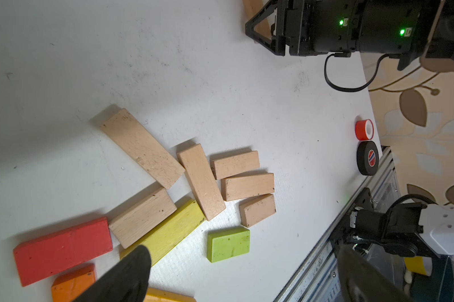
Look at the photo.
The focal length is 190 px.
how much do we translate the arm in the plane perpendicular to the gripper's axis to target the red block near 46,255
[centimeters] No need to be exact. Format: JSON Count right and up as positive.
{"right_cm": -16, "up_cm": -6}
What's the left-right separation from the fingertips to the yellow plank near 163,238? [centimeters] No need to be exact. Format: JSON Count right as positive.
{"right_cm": -9}
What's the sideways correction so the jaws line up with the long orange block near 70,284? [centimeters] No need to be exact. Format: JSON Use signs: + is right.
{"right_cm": -15}
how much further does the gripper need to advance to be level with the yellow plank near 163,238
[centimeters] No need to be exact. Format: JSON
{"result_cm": 8}
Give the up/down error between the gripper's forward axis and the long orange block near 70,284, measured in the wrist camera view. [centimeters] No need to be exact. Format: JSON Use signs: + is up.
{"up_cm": -8}
